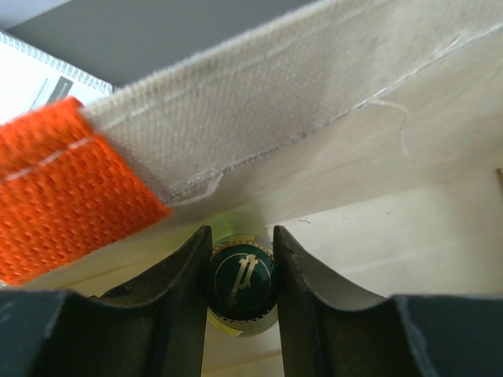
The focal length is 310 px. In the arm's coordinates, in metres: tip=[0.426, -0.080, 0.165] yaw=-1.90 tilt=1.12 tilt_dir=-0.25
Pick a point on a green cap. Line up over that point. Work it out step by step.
Green cap: at (241, 270)
Spot straight below the gripper: (243, 232)
Offset right in the picture ≈ 0.004 m
Offset up in the picture ≈ -0.018 m
Picture right, in the arm's axes = (cos(yaw), sin(yaw)) = (cos(-1.90), sin(-1.90)) = (-0.323, -0.946)
Picture up, in the arm's axes = (-sin(yaw), cos(yaw)) = (0.946, -0.323)
Move = offset right × picture right + offset up × picture up = 0.004 × (-0.323, -0.946) + (-0.018) × (0.946, -0.323) = (-0.018, 0.002) m
Target = tip + move = (0.426, -0.080) + (-0.018, 0.002) = (0.408, -0.078) m
Length of the move = √((-0.018)² + 0.002²) = 0.018 m
Lined up before the move (within 0.02 m)? 0.018 < 0.02, so yes
